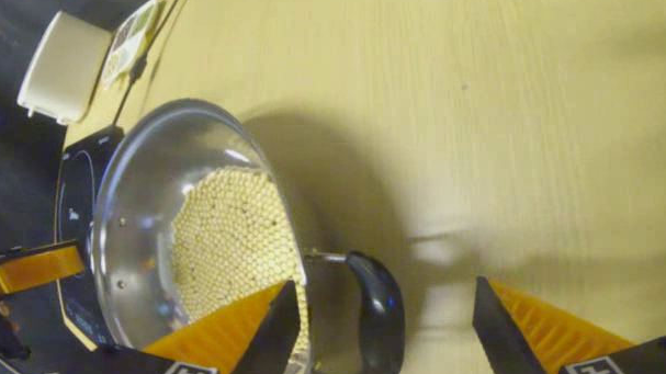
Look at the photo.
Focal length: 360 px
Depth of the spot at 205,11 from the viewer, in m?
Looks like 0.390 m.
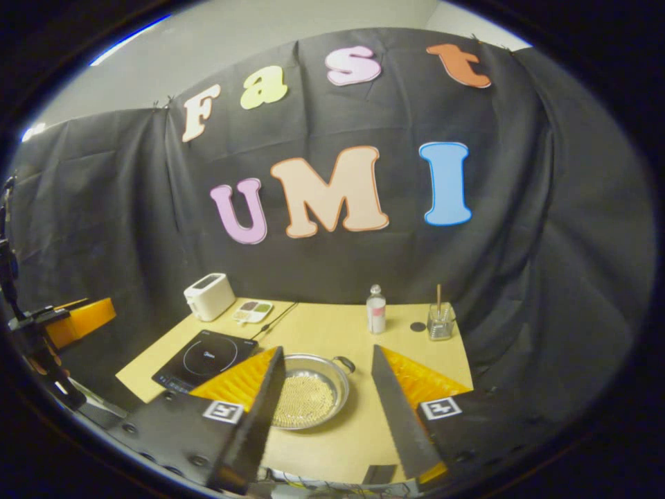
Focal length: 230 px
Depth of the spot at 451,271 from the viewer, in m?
Looks like 0.699 m.
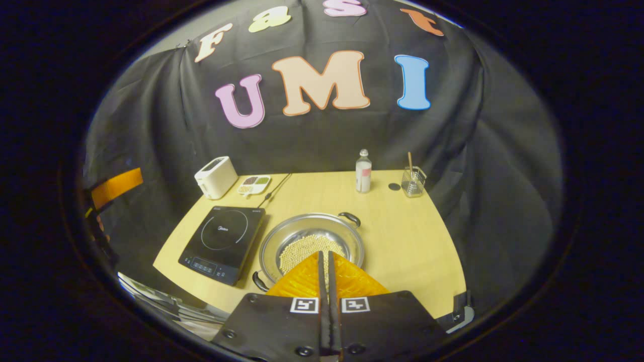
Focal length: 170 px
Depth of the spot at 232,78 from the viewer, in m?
Looks like 0.505 m.
